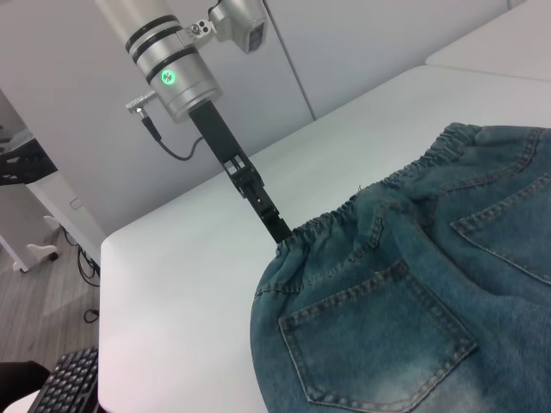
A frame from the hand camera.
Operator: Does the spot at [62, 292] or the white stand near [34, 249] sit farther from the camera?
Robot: The white stand near [34, 249].
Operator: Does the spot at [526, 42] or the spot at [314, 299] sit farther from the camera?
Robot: The spot at [526, 42].
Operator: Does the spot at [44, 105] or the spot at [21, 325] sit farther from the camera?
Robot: The spot at [21, 325].
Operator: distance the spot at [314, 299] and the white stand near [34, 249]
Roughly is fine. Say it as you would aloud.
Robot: Two hundred seventy-seven centimetres.
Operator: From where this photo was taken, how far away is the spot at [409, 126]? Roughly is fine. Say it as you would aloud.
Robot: Sixty-six centimetres.
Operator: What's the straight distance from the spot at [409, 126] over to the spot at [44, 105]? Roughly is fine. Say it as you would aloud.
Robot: Fifty centimetres.
